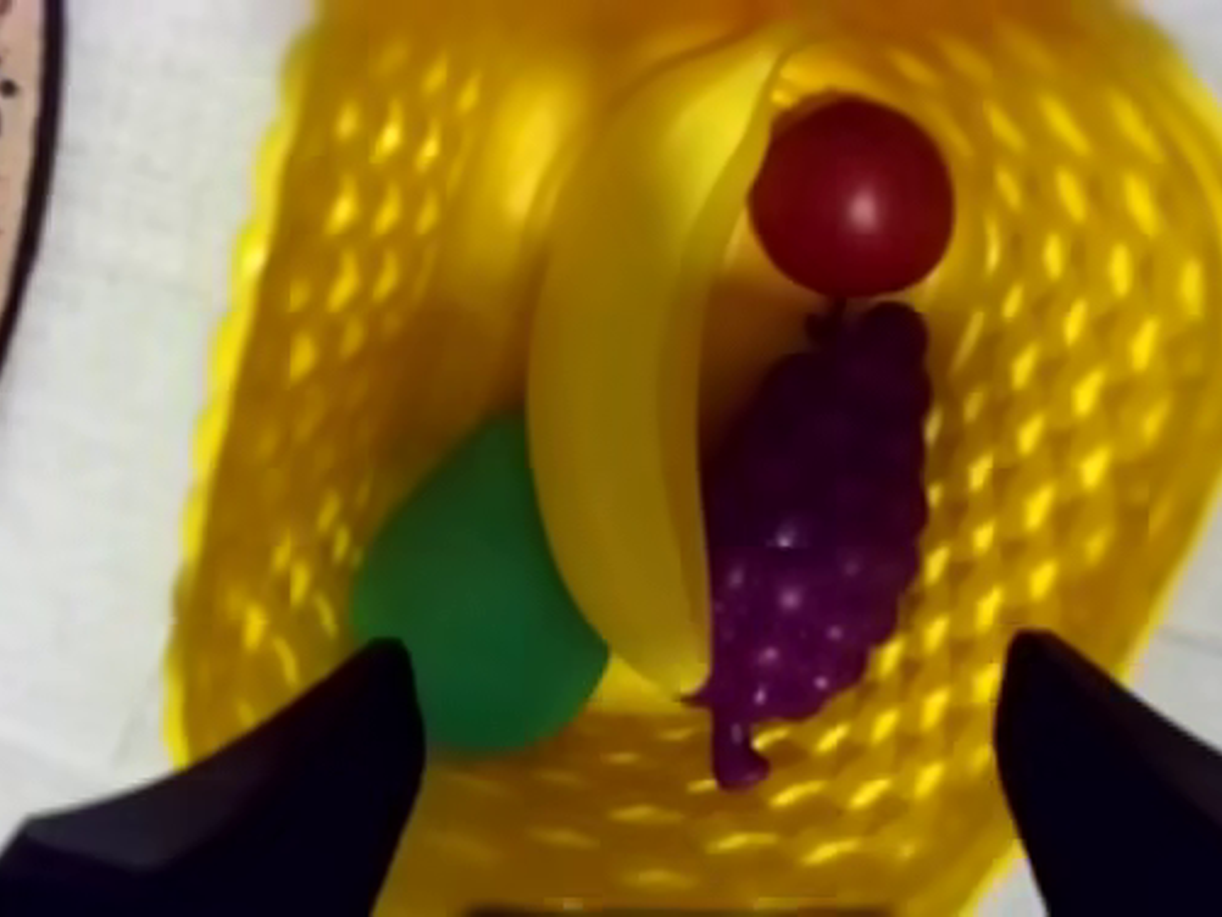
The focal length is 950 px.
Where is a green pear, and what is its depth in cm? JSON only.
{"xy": [464, 598], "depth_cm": 19.9}
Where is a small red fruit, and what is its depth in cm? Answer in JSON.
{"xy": [852, 198], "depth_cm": 19.8}
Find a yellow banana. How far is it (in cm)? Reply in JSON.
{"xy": [618, 401], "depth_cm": 17.4}
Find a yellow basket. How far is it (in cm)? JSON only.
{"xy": [1123, 367], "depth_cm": 20.1}
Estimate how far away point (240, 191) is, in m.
0.20
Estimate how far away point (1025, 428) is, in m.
0.22
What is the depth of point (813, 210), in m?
0.20
